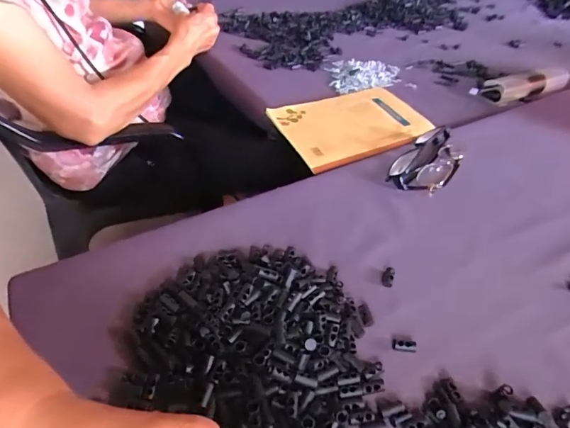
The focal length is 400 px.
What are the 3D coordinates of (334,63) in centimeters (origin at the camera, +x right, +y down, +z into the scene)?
(9.3, -28.1, 75.2)

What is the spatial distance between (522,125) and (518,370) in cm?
41.5

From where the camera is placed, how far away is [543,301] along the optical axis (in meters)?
0.380

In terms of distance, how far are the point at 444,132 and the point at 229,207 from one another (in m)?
0.308

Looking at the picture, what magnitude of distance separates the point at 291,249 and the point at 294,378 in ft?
0.428

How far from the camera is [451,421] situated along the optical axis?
0.943 feet

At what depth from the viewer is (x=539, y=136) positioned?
597 millimetres

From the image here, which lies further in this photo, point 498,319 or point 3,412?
point 498,319

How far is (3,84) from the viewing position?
0.500 metres

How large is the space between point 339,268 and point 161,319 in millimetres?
168

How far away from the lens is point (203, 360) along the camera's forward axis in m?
0.303

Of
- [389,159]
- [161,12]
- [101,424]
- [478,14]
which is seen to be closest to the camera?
[101,424]

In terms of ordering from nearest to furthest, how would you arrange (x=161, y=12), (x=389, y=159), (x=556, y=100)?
(x=389, y=159)
(x=556, y=100)
(x=161, y=12)

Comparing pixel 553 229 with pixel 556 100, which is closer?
pixel 553 229

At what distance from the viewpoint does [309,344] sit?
30.9 centimetres

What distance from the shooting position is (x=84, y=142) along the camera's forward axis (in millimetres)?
562

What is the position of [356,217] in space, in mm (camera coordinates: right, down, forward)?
(76, 3, 433)

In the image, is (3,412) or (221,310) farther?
(221,310)

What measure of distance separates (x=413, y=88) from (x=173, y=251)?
0.525 metres

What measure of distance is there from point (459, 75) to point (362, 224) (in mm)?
476

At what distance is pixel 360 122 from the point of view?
0.582 meters

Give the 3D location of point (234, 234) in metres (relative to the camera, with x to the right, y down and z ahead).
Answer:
(-0.051, 0.020, 0.405)

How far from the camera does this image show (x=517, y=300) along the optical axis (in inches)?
14.96
